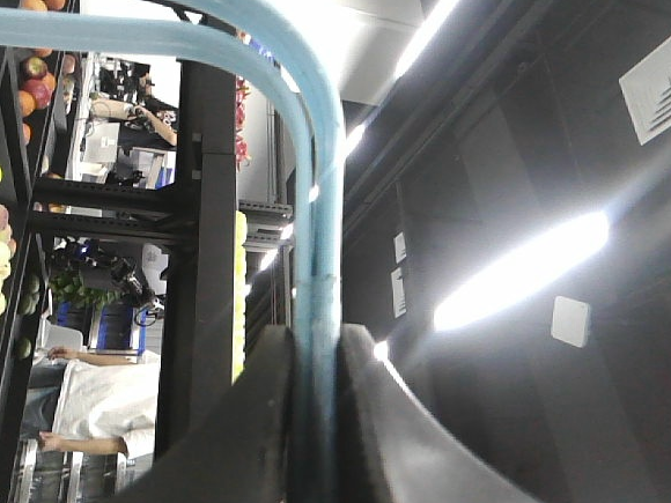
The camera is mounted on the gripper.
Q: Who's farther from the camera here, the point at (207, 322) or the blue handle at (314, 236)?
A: The point at (207, 322).
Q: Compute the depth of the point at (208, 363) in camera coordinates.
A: 4.7 feet.
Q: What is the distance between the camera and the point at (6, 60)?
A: 4.0 feet.
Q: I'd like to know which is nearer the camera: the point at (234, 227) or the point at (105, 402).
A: The point at (234, 227).
